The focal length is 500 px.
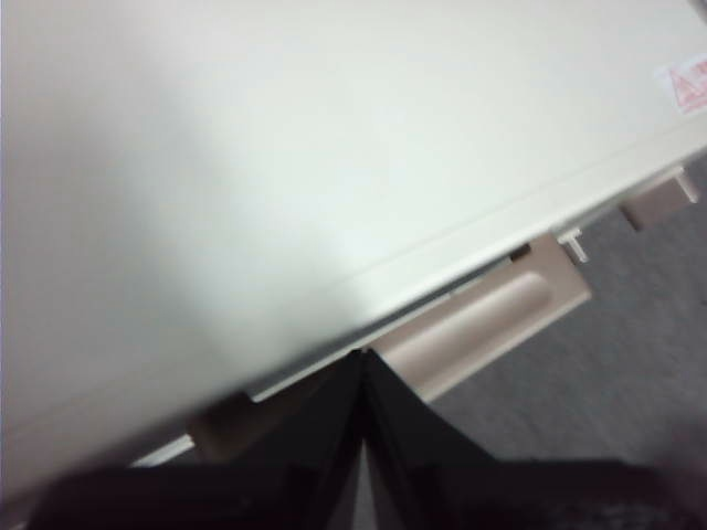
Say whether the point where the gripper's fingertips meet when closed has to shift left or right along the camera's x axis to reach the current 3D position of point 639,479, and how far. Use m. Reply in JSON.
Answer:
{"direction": "right", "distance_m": 0.029}

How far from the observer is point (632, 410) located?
0.400 metres

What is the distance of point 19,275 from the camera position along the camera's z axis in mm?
113

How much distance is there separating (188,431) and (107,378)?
0.033 m

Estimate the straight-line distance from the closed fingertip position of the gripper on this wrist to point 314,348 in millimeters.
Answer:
17

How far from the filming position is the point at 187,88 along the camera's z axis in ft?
0.462

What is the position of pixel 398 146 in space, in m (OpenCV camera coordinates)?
(0.011, -0.037, 0.157)

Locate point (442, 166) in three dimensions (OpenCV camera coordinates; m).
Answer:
(0.026, -0.032, 0.159)

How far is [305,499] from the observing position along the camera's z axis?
6.7 cm

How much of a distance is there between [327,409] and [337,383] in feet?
0.039

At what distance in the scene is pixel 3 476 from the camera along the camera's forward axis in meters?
0.102

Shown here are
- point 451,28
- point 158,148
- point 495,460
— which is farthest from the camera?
point 451,28

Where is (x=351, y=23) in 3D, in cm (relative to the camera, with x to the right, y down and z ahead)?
(-0.3, -8.0, 16.7)

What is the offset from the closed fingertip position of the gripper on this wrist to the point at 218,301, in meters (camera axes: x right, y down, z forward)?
(-0.037, -0.021, 0.002)

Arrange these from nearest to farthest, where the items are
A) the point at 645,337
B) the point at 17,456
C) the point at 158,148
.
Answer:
the point at 17,456
the point at 158,148
the point at 645,337

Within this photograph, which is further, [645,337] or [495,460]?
[645,337]

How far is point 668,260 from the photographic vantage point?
0.477 m

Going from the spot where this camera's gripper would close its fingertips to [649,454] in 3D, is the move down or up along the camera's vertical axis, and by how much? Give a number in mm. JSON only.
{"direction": "down", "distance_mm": 116}

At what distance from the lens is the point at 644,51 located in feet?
0.687

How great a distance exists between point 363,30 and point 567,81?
0.080 metres

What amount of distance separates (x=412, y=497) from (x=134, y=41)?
0.138 metres

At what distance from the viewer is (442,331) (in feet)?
0.527

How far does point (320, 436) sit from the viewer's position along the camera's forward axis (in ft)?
0.286

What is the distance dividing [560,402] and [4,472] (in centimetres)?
36.4

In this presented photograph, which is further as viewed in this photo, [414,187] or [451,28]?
[451,28]

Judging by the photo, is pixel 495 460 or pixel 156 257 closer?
pixel 495 460

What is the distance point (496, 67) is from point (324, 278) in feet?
0.344
